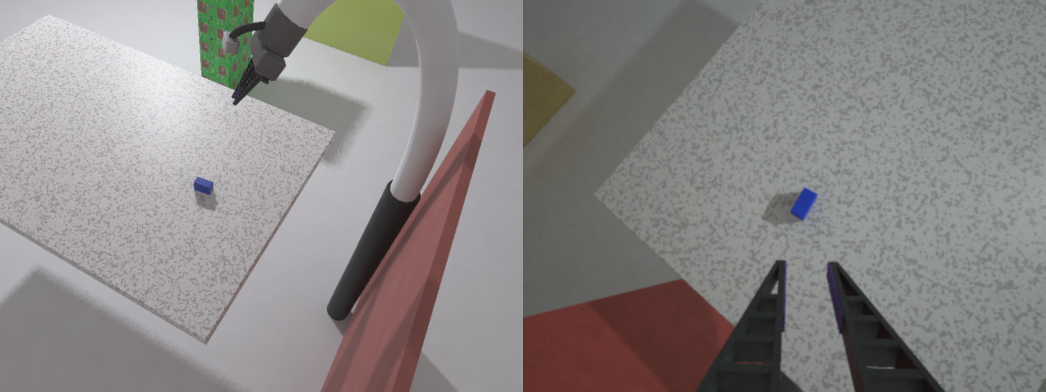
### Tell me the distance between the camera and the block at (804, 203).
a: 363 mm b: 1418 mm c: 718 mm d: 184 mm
a: 363 mm

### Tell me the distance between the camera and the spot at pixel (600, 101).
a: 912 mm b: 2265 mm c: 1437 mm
c: 1437 mm

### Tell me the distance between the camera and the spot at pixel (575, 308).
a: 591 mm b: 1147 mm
a: 591 mm

